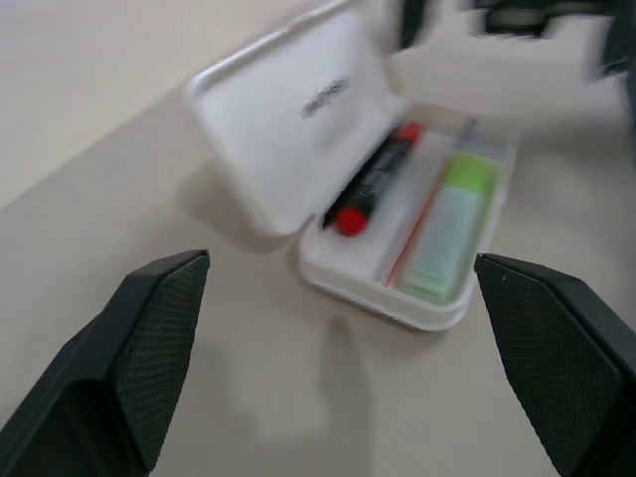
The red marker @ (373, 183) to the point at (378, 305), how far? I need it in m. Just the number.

0.078

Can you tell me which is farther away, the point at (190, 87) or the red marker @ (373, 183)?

red marker @ (373, 183)

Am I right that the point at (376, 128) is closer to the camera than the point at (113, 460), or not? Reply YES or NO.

NO

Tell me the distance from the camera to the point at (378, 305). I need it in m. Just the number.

0.182

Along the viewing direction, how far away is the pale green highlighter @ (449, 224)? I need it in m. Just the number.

0.221

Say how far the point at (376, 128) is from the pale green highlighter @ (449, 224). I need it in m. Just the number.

0.084

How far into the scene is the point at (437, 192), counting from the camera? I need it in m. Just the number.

0.240

